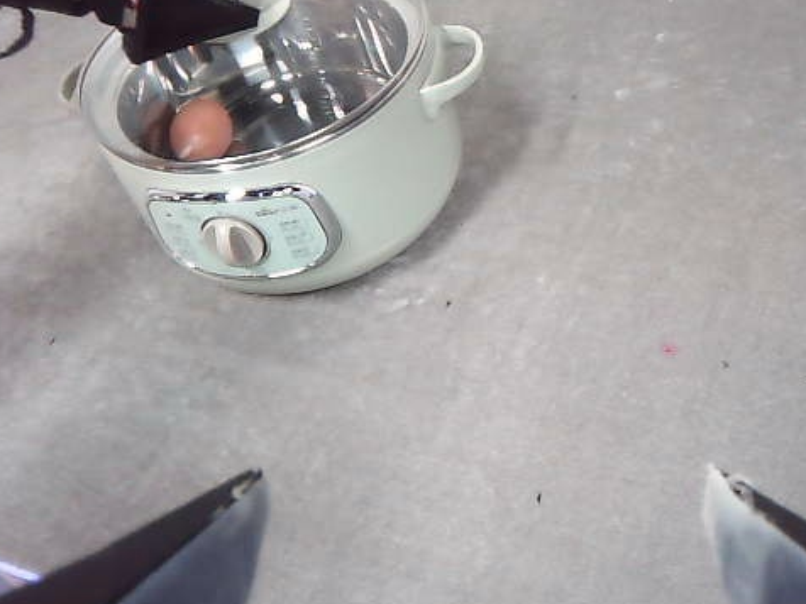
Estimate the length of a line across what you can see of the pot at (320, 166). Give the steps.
Real size ≈ 23.3 cm
Edge pixels: (151, 227), (424, 6)
Size in the image = √((424 − 151)² + (227 − 6)²) = 351 px
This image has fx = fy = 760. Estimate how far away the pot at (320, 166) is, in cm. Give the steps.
Distance = focal length × real size / size in the image = 760 × 23.3 / 351 = 50.5 cm
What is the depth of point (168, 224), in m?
0.497
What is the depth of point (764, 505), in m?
0.118
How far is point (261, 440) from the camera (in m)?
0.500
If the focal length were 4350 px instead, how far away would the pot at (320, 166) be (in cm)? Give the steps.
Distance = focal length × real size / size in the image = 4350 × 23.3 / 351 = 288.8 cm
